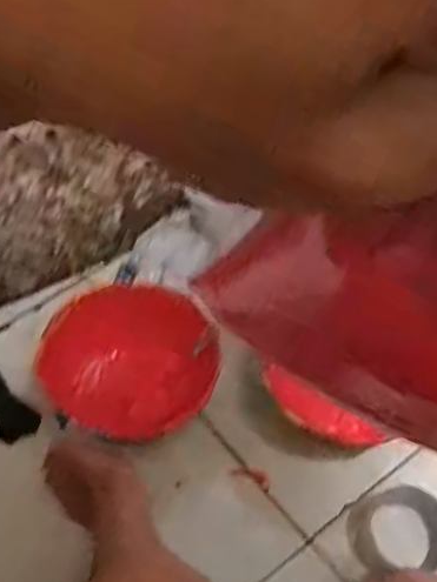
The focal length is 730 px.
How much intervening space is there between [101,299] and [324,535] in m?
0.326

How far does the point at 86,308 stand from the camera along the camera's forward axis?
76.2 cm

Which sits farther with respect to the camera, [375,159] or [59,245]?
[59,245]

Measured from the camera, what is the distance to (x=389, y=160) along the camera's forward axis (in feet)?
0.403

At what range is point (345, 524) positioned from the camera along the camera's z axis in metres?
0.692

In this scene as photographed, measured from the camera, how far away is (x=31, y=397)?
769mm

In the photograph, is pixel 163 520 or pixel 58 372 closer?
pixel 163 520

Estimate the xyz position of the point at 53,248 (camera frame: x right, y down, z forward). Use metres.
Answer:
(-0.180, -0.046, 0.801)

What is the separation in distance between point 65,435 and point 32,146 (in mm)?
272

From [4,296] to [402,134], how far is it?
0.745 metres

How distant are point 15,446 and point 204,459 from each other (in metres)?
0.192

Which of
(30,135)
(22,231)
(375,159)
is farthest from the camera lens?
(22,231)

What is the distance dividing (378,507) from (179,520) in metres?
0.189

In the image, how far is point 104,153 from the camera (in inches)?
29.23

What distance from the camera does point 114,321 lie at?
0.766 meters

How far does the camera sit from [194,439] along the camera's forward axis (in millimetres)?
732

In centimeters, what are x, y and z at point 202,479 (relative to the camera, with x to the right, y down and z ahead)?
(-1.6, 18.6, 71.2)

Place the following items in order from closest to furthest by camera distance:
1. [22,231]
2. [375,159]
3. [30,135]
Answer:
1. [375,159]
2. [30,135]
3. [22,231]

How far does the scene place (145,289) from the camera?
2.521 ft

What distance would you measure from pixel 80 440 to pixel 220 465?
14.3 cm

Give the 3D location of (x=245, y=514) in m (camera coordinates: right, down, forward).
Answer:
(0.026, 0.217, 0.700)

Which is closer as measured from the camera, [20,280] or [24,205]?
[24,205]

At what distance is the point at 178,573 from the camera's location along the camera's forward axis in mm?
614
